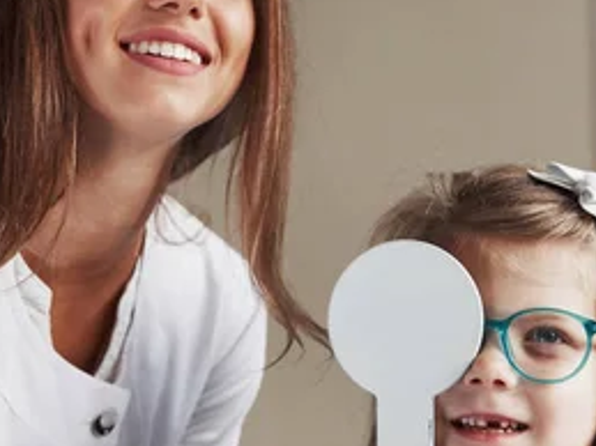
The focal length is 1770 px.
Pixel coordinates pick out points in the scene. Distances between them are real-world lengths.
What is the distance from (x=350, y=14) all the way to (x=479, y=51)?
12.4 inches

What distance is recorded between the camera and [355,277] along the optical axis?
1.07m

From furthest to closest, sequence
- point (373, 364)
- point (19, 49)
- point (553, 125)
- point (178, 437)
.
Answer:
point (553, 125) > point (178, 437) > point (19, 49) > point (373, 364)

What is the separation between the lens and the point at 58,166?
1.32m

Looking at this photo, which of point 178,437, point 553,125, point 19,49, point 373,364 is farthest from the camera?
point 553,125

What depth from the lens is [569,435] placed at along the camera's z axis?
1.24 meters

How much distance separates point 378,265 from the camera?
42.1 inches

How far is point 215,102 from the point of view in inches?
52.6

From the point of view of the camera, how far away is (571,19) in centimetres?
379

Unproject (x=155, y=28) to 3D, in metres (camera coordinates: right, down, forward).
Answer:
(-0.10, -0.14, 1.29)

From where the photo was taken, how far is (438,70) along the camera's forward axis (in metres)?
3.89

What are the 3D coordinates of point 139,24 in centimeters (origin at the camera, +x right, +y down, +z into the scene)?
(-12, -15, 130)

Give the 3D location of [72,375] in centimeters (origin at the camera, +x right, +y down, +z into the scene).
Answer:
(-18, 12, 142)

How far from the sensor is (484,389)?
119 cm

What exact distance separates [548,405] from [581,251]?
124 mm

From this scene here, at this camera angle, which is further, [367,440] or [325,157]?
[325,157]

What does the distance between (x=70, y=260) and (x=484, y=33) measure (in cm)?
253

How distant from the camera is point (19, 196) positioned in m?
1.31

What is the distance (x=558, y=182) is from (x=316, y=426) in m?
2.60

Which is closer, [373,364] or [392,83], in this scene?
[373,364]

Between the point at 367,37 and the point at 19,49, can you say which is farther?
the point at 367,37

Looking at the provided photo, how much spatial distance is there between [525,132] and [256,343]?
223 centimetres

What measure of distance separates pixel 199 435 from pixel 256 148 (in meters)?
0.31
